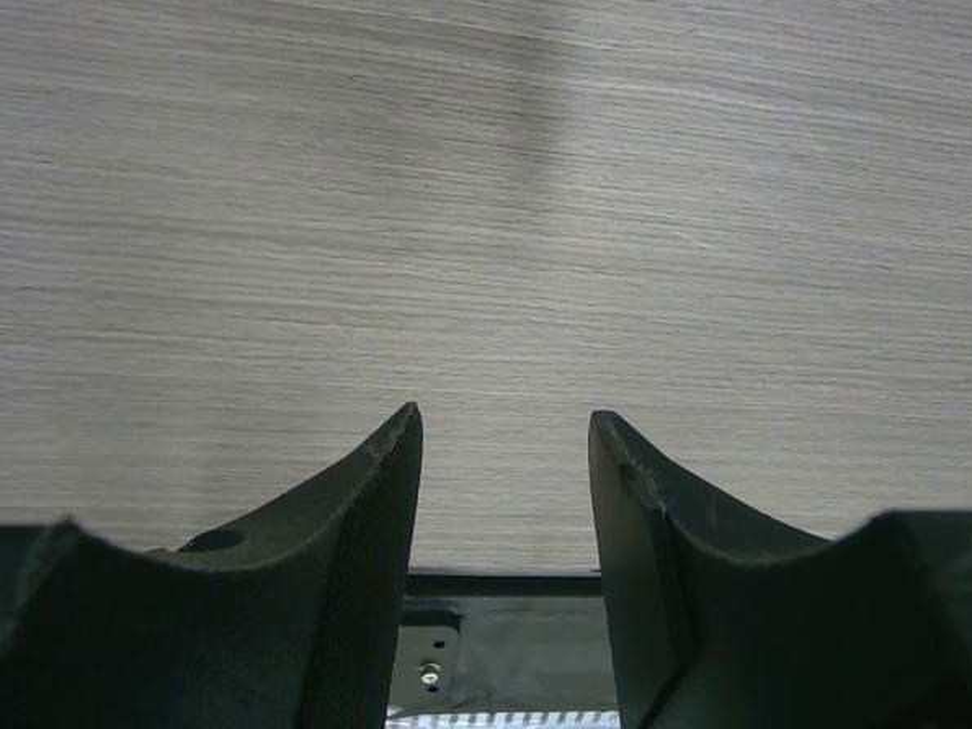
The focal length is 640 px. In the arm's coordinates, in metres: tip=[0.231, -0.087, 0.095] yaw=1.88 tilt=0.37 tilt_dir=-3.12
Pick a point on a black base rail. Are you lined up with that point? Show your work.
Black base rail: pixel (490, 648)
Going straight down, the gripper lands at: (484, 270)
Error right in the picture ≈ -0.002 m
Error up in the picture ≈ -0.220 m
Picture right, in the arm's axes = (cos(yaw), sin(yaw)) = (cos(1.88), sin(1.88)) = (-0.304, 0.953)
Picture up, in the arm's axes = (-sin(yaw), cos(yaw)) = (-0.953, -0.304)
Move = error right × picture right + error up × picture up = -0.002 × (-0.304, 0.953) + (-0.220) × (-0.953, -0.304) = (0.210, 0.065) m
Target = tip + move = (0.231, -0.087) + (0.210, 0.065) = (0.441, -0.022) m
Length of the move = √(0.210² + 0.065²) = 0.220 m
Lined up (within 0.02 m)? 0.220 ≥ 0.02, so no
